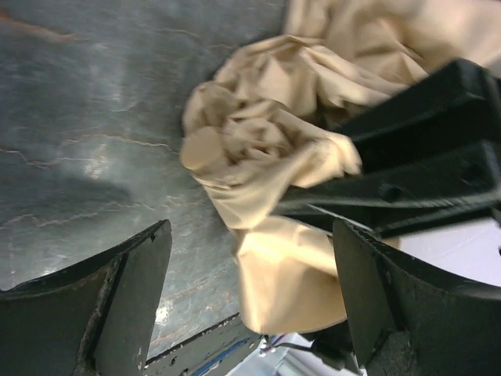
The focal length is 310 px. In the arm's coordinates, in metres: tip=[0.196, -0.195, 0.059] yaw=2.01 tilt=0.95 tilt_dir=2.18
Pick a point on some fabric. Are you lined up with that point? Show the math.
Fabric: at (287, 273)
Going straight down, the gripper lands at: (179, 189)
Gap right in the picture ≈ 0.028 m
Gap up in the picture ≈ -0.064 m
Picture right, in the arm's axes = (cos(yaw), sin(yaw)) = (cos(2.01), sin(2.01)) = (-0.425, 0.905)
Picture up, in the arm's axes = (-sin(yaw), cos(yaw)) = (-0.905, -0.425)
Move = gap right × picture right + gap up × picture up = 0.028 × (-0.425, 0.905) + (-0.064) × (-0.905, -0.425) = (0.046, 0.053) m
Goal = tip + move = (0.196, -0.195) + (0.046, 0.053) = (0.242, -0.142) m
Length of the move = √(0.046² + 0.053²) = 0.070 m
Lined up (within 0.02 m)? 0.070 ≥ 0.02, so no
